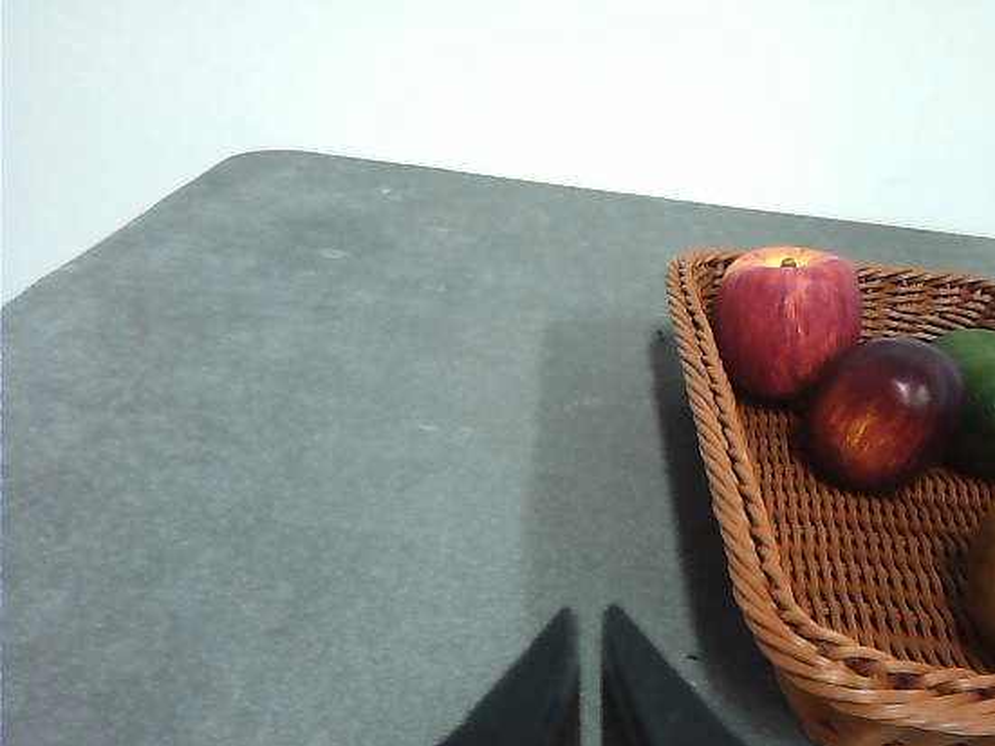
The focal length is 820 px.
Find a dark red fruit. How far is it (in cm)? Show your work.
Pixel: (880, 412)
Edges: (846, 486), (919, 341)
Apparent span = sqrt((919 - 846)^2 + (486 - 341)^2) = 162 px
True span: about 6.6 cm
Depth = focal length * true span / apparent span = 820 * 6.6 / 162 = 33.4 cm
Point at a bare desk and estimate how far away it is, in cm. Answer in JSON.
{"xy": [289, 472], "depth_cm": 33.0}
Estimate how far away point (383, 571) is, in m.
0.29
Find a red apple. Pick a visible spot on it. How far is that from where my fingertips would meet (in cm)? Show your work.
Where the fingertips would meet: at (598, 631), depth: about 12.3 cm
Red apple: at (790, 318), depth: about 36.5 cm
Ahead = object depth - fingertip depth = 36.5 - 12.3 = 24.2 cm
Right of the fingertips: about 8.7 cm
Down from the fingertips: about -8.1 cm
Total distance = sqrt(ahead^2 + right^2 + down^2) = sqrt(24.2^2 + 8.7^2 + (-8.1)^2) = 27.0 cm
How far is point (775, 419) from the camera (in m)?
0.39
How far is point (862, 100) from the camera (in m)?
0.67
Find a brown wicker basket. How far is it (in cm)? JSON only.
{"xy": [759, 544], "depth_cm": 23.4}
